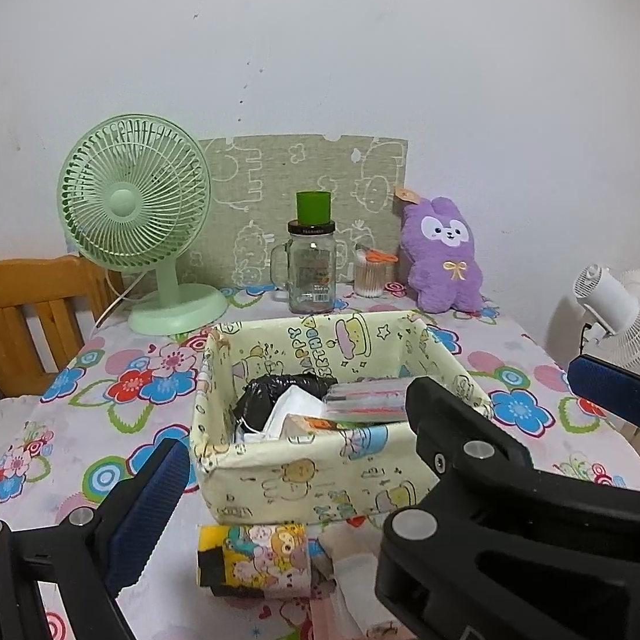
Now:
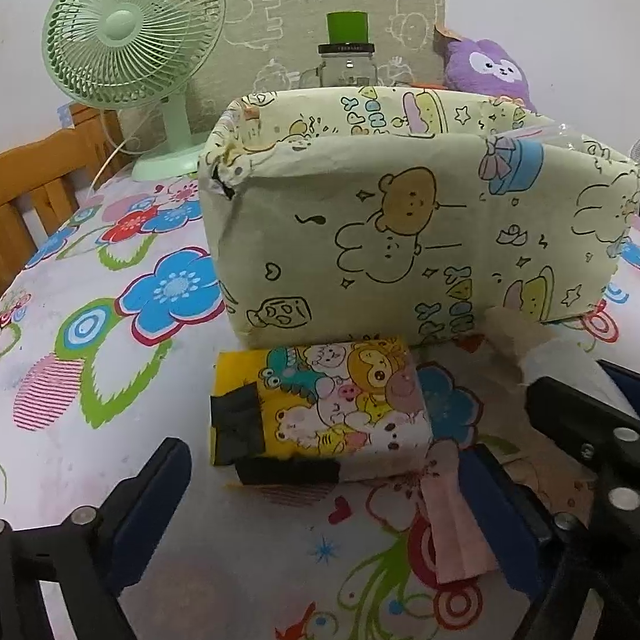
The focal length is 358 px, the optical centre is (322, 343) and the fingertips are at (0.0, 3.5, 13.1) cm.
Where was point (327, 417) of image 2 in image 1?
[258, 567]
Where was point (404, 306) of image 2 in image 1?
[306, 509]
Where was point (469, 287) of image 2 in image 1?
[347, 498]
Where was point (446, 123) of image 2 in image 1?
[369, 341]
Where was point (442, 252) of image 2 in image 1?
[324, 487]
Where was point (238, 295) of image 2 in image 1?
[212, 503]
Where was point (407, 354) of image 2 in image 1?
[305, 535]
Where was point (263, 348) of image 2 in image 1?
[226, 525]
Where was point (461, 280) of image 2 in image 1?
[340, 496]
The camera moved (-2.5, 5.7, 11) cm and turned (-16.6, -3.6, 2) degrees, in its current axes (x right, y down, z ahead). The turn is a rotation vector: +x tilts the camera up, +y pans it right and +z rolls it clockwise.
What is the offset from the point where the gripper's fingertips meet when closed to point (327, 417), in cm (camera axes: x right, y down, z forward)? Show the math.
In image 1: (258, 567)
Lens distortion: too large to triangulate
Depth by eye ≈ 11.6 cm
Right of the camera = (x - centre x) · depth / focal length = (327 - 322) · 11.6 / 358 = 0.2 cm
Down from the camera = (y - centre y) · depth / focal length = (417 - 343) · 11.6 / 358 = 2.4 cm
Offset = (right, down, depth) - fingertips = (0.2, 2.4, 11.6) - (0.0, 3.5, 13.1) = (0.2, -1.1, -1.5) cm
Between the fingers? maybe
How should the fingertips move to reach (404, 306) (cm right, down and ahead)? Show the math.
In image 1: (306, 509)
Lens distortion: too large to triangulate
Depth by eye ≈ 13.6 cm
Right of the camera = (x - centre x) · depth / focal length = (404 - 322) · 13.6 / 358 = 3.1 cm
Down from the camera = (y - centre y) · depth / focal length = (306 - 343) · 13.6 / 358 = -1.4 cm
Offset = (right, down, depth) - fingertips = (3.1, -1.4, 13.6) - (0.0, 3.5, 13.1) = (3.1, -4.9, 0.5) cm
Between the fingers? no
